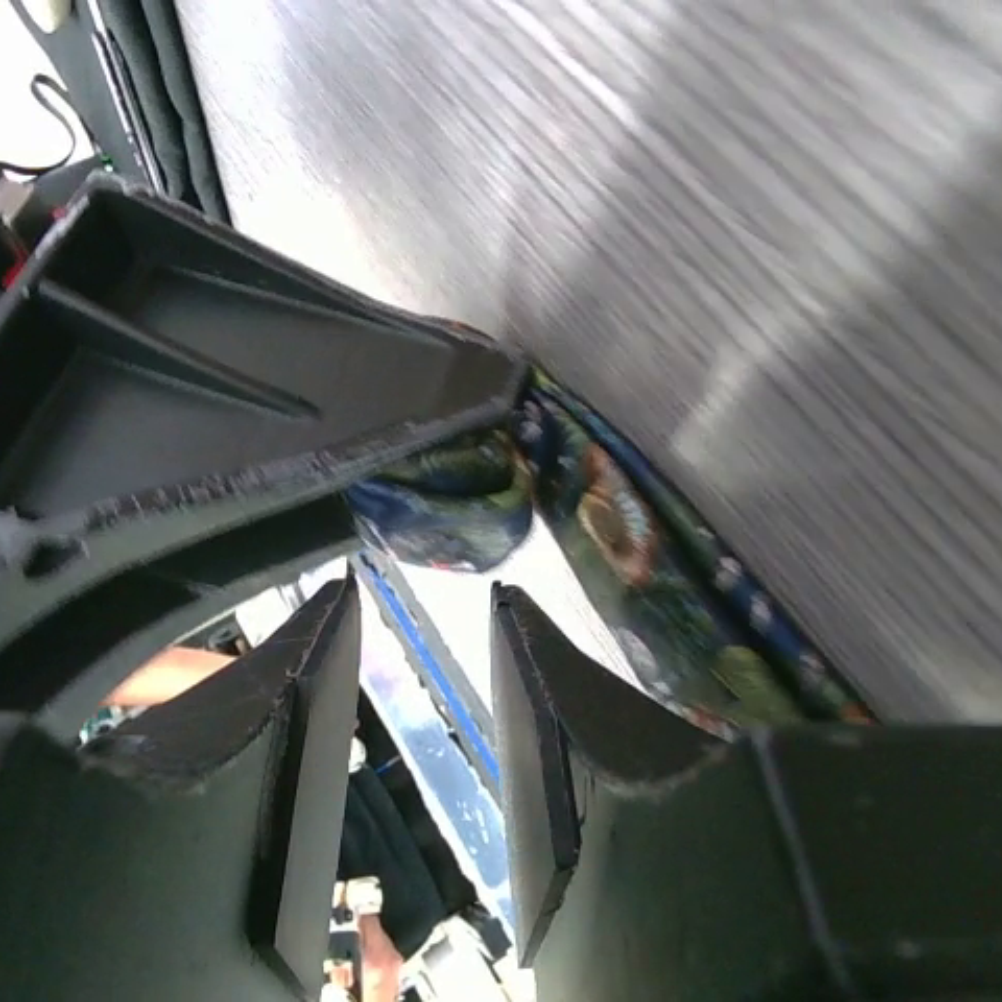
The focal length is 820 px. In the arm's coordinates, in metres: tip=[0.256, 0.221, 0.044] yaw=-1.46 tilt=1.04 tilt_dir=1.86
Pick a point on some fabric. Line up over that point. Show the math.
Fabric: pixel (717, 652)
Where the gripper would land: (497, 556)
Error right in the picture ≈ 0.039 m
Error up in the picture ≈ 0.021 m (as if seen from straight overhead; perspective puts the point's pixel below the landing spot)
Picture right, in the arm's axes = (cos(yaw), sin(yaw)) = (cos(-1.46), sin(-1.46)) = (0.111, -0.994)
Picture up, in the arm's axes = (-sin(yaw), cos(yaw)) = (0.994, 0.111)
Move = error right × picture right + error up × picture up = 0.039 × (0.111, -0.994) + 0.021 × (0.994, 0.111) = (0.025, -0.036) m
Target = tip + move = (0.256, 0.221) + (0.025, -0.036) = (0.281, 0.185) m
Distance to move = √(0.025² + (-0.036)²) = 0.044 m
Already lined up (within 0.02 m)? 0.044 ≥ 0.02, so no
